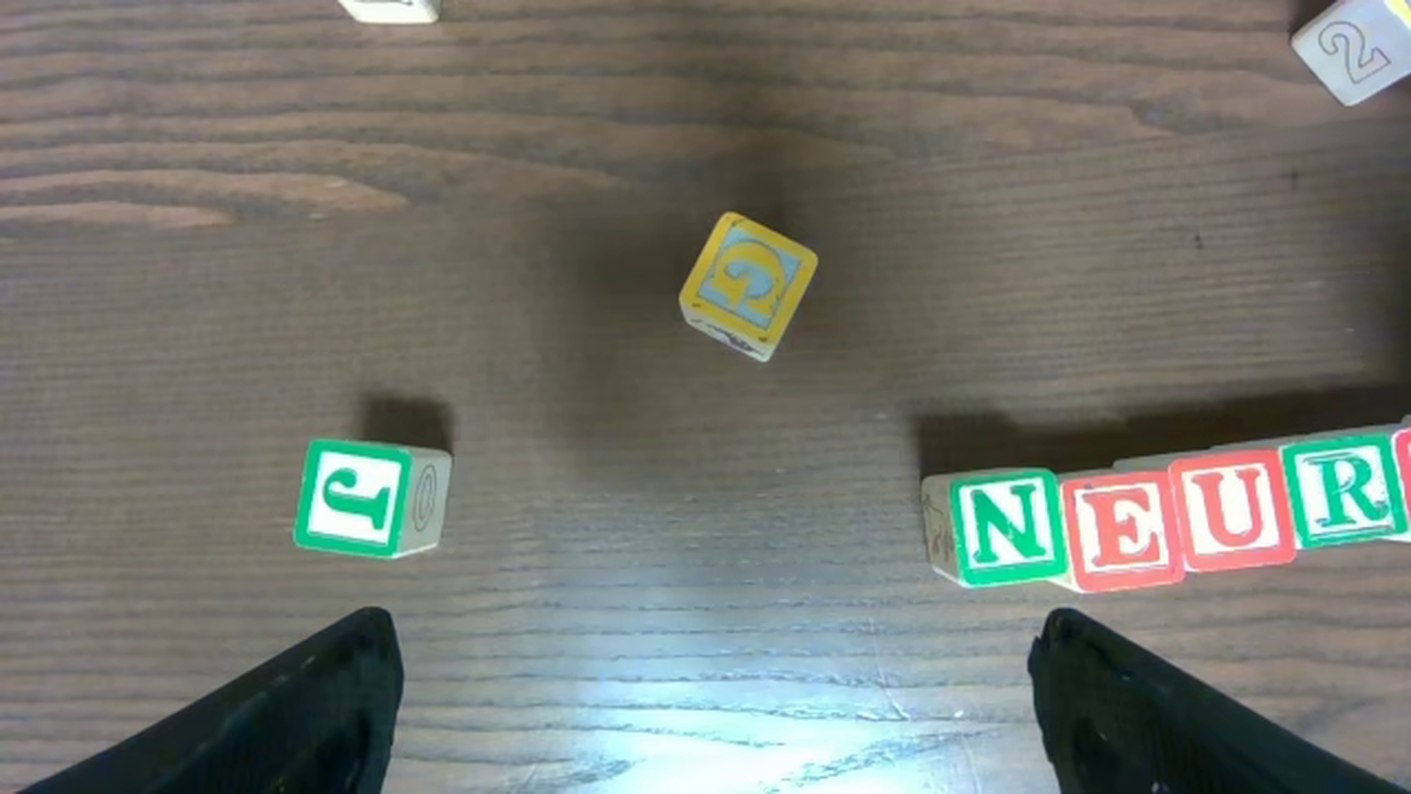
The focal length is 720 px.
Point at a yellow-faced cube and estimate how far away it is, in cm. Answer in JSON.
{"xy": [752, 274], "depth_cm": 19.9}
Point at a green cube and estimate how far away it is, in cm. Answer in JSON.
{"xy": [1339, 470], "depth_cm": 19.1}
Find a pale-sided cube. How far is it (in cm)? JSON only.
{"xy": [375, 484], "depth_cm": 19.7}
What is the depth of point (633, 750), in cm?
21.9
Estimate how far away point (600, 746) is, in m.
0.219
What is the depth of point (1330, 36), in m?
0.220
